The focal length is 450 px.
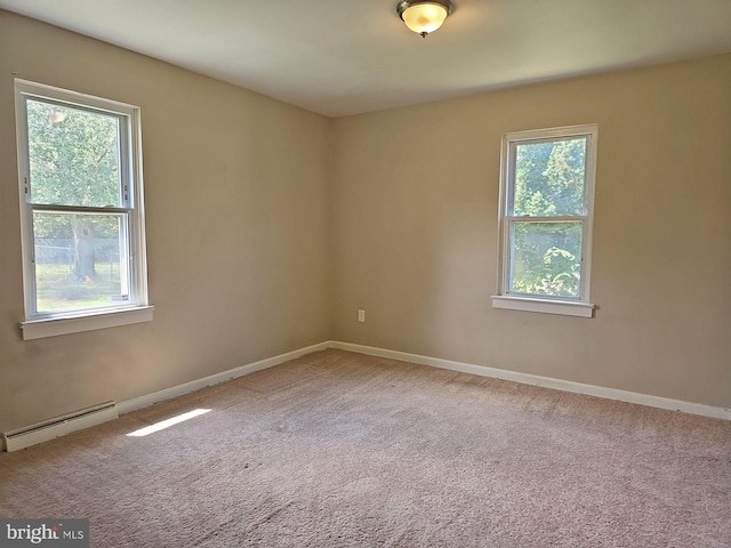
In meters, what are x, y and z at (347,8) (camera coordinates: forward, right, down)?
(2.46, -0.10, -1.44)

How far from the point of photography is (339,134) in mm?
4863

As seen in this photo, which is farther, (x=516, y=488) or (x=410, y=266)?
(x=410, y=266)

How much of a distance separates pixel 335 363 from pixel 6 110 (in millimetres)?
3149

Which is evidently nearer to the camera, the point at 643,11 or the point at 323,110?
the point at 643,11

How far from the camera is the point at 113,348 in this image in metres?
3.10

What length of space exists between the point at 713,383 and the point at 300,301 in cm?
350

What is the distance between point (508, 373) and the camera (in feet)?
13.1

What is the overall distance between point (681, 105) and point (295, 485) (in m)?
3.55

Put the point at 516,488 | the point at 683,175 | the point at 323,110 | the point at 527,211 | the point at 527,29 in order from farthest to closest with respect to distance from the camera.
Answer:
the point at 323,110 > the point at 527,211 > the point at 683,175 > the point at 527,29 > the point at 516,488

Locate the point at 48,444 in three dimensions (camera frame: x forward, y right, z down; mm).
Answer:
(2688, -1886, 1016)

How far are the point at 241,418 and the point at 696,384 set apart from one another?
3.24 meters

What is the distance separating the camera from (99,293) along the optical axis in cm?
308

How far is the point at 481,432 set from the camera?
9.63 feet

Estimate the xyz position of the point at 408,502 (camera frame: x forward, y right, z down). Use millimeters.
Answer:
(2143, 203, 1086)

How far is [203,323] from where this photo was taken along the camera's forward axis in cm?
370

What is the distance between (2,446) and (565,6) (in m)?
3.98

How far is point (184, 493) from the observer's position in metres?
2.20

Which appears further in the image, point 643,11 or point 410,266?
point 410,266

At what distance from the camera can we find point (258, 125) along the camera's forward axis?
4.06 m

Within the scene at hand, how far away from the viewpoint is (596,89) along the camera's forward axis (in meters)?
3.48

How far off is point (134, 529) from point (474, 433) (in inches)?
77.3

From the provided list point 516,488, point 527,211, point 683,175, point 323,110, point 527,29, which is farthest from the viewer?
point 323,110
